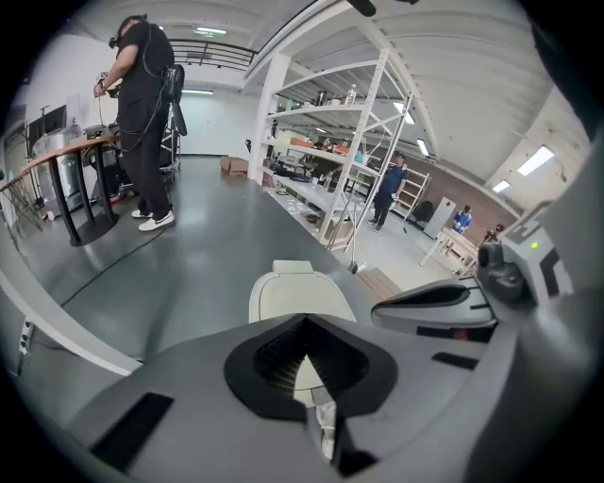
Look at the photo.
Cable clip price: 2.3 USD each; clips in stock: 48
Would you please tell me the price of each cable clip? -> 2.3 USD each
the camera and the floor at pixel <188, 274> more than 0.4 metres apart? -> yes
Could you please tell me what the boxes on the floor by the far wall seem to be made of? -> They seem to be made of cardboard.
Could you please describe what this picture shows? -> A wide fisheye view of a workshop-like room shows a person in dark clothes and a headset standing by a table on the left, white shelving in the middle, more people in the background, and grey gripper parts in the foreground.
